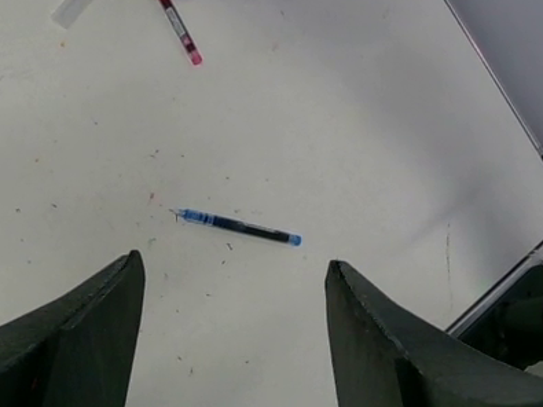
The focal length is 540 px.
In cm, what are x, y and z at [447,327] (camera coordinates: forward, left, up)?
(54.9, -17.8, -12.6)

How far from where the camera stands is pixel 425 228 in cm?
57.8

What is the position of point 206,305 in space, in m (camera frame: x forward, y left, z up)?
(0.439, 0.053, -0.084)

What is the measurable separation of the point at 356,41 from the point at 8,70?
1.225 feet

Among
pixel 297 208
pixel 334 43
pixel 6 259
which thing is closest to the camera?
pixel 6 259

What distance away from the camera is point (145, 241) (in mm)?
432

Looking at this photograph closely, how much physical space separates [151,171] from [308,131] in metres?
0.172

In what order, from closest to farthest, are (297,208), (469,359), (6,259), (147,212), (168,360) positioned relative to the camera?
(469,359)
(6,259)
(168,360)
(147,212)
(297,208)

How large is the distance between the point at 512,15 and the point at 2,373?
804 millimetres

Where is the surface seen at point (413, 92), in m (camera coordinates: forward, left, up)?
(0.637, -0.166, 0.130)

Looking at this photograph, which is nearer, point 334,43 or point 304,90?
point 304,90

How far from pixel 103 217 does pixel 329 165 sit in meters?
0.232

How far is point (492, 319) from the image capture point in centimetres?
56.6

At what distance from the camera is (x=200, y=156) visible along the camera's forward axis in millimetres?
480

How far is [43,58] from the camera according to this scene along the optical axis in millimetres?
440

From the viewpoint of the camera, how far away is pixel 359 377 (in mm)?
110

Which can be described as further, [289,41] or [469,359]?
[289,41]

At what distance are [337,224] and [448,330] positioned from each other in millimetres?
160

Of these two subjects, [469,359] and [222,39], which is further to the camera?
[222,39]

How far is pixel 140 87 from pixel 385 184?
268 mm

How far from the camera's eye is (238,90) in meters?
0.521

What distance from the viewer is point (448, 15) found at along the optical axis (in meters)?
0.720

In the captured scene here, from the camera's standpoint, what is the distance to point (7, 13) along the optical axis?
43.7 cm
